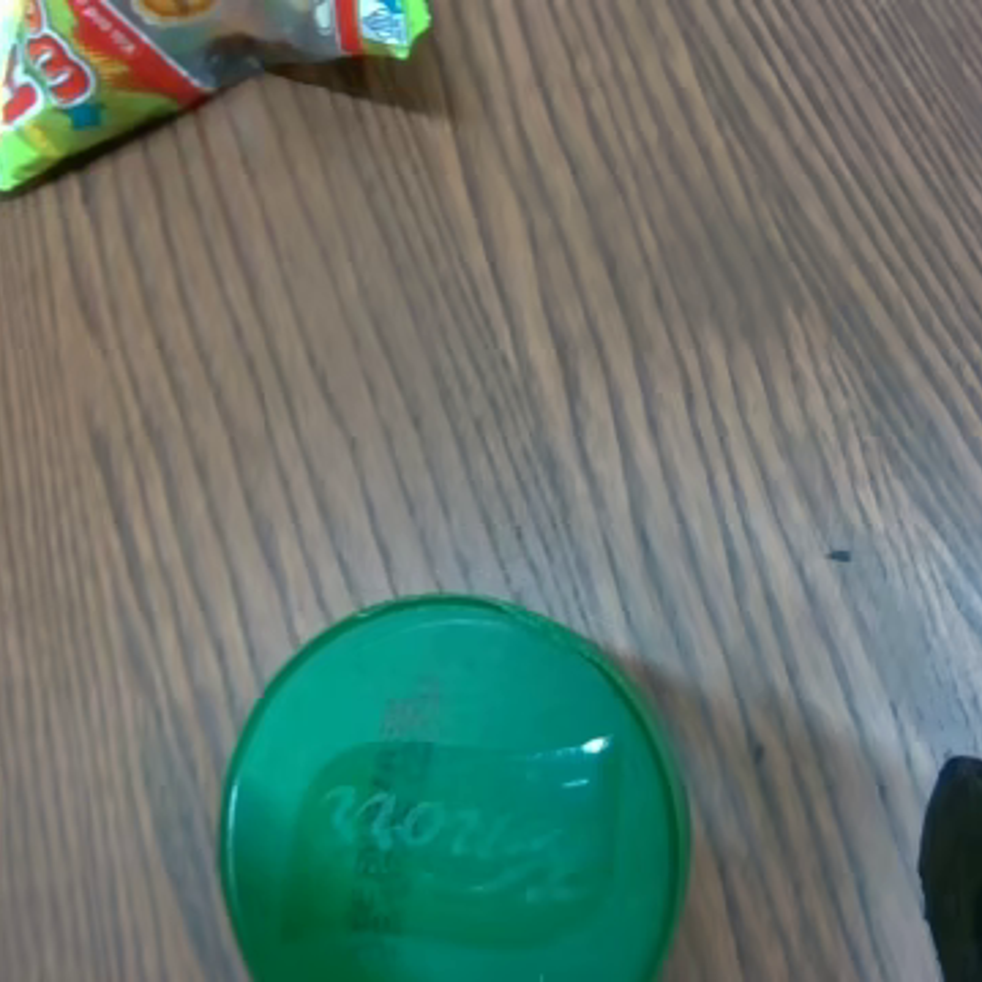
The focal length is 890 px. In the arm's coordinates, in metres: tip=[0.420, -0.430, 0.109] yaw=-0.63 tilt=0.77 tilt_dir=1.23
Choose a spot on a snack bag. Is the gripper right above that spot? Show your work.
Snack bag: pixel (61, 72)
Spot straight below the gripper: (486, 793)
Offset right in the picture ≈ -0.131 m
Offset up in the picture ≈ 0.184 m
Picture right, in the arm's axes = (cos(yaw), sin(yaw)) = (cos(-0.63), sin(-0.63)) = (0.808, -0.589)
Picture up, in the arm's axes = (-sin(yaw), cos(yaw)) = (0.589, 0.808)
Move = offset right × picture right + offset up × picture up = -0.131 × (0.808, -0.589) + 0.184 × (0.589, 0.808) = (0.003, 0.226) m
Target = tip + move = (0.420, -0.430) + (0.003, 0.226) = (0.423, -0.204) m
Distance to move = √(0.003² + 0.226²) = 0.226 m
Lined up (within 0.02 m)? 0.226 ≥ 0.02, so no
